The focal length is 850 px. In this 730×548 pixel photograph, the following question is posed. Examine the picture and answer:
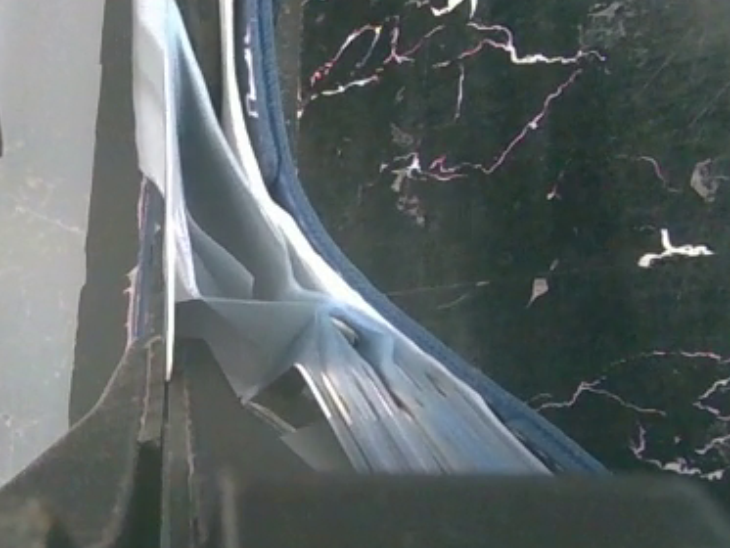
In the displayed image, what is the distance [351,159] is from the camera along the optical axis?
29.5 centimetres

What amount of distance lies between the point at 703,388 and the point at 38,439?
32.4cm

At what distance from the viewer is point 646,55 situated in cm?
22.8

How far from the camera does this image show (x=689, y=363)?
209 mm

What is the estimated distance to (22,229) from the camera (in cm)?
47.8

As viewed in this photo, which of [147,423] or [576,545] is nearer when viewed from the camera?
[576,545]

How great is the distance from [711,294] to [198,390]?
0.453ft

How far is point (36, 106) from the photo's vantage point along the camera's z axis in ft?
1.62

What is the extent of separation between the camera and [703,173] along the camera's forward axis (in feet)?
0.70

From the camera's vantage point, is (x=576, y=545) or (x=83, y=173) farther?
(x=83, y=173)

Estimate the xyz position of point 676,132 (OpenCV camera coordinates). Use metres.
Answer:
(0.072, -0.034, 0.220)

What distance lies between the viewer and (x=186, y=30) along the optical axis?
139mm

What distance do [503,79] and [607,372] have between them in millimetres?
89

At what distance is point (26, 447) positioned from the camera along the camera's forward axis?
42.3 cm

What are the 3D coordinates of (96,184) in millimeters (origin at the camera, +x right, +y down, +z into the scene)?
(-137, -46, 419)

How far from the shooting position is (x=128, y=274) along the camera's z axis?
0.38m

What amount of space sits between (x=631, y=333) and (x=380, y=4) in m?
0.14

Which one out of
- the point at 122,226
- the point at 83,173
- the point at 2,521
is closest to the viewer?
the point at 2,521

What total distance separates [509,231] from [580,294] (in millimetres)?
28

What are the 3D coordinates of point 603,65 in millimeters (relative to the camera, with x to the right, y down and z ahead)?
(60, -54, 236)

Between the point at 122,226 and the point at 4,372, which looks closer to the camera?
the point at 122,226

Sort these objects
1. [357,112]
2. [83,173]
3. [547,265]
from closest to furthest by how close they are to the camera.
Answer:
[547,265] → [357,112] → [83,173]

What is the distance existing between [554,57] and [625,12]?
2.1cm
